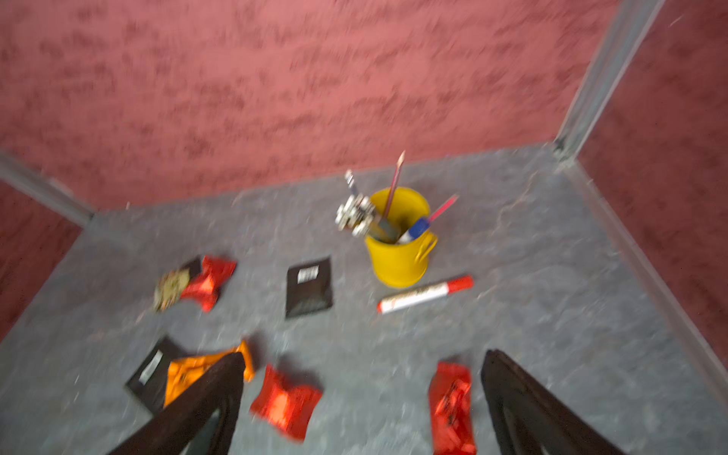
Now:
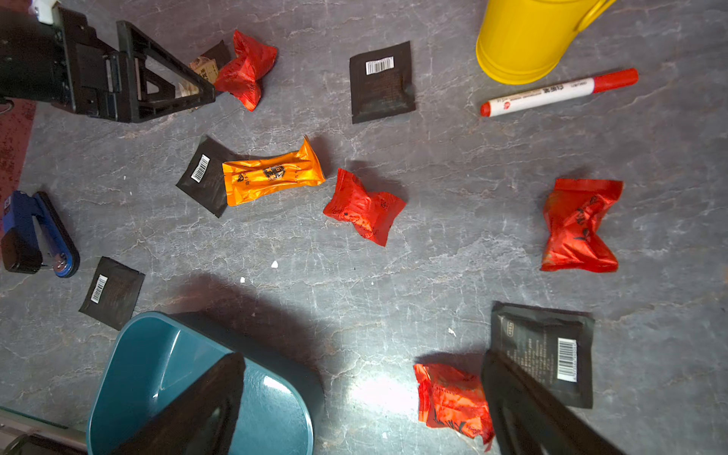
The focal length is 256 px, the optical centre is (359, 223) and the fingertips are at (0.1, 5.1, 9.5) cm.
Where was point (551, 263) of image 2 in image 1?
[437, 450]
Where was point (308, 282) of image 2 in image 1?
out of view
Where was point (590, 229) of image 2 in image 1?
[460, 412]
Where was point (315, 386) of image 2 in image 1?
out of view
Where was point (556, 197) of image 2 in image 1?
[435, 380]
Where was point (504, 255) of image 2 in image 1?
[406, 443]
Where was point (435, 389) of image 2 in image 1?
out of view
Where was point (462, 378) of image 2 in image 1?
out of view
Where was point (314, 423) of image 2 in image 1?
out of view
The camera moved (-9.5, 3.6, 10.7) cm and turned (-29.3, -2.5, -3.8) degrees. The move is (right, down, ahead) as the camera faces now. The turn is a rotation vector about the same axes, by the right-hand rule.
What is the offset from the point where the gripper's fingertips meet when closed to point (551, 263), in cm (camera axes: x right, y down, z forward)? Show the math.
In image 1: (437, 450)
Lens distortion: small
Corrected for the turn = (437, 450) rotated by (29.3, 2.5, 3.8) degrees = (421, 283)
Disparity in x = 421 - 551 = -130 px
Pixels from centre = 421 - 359 = 62 px
Depth = (focal length * move right - pixels from centre * move ahead) / disparity = (256 * (-9.5) - 62 * 10.7) / (-130) = (-2432 - 663.4) / (-130) = -3095.4 / (-130) = 23.8 cm
Right of the camera: about 17.9 cm
Down from the camera: about 3.5 cm
Offset = (right, down, depth) - fingertips = (17.9, 3.5, 23.8) - (0.1, 5.1, 9.5) = (17.8, -1.6, 14.3) cm
Would the fingertips close on that exact spot? no
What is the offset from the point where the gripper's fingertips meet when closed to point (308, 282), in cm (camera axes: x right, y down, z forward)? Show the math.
In image 1: out of view, so can't triangulate
Depth: about 31.5 cm
Right of the camera: about -6.3 cm
Down from the camera: about 6.8 cm
Offset = (right, down, depth) - fingertips = (-6.3, 6.8, 31.5) - (0.1, 5.1, 9.5) = (-6.4, 1.7, 22.0) cm
Would the fingertips close on that exact spot? no
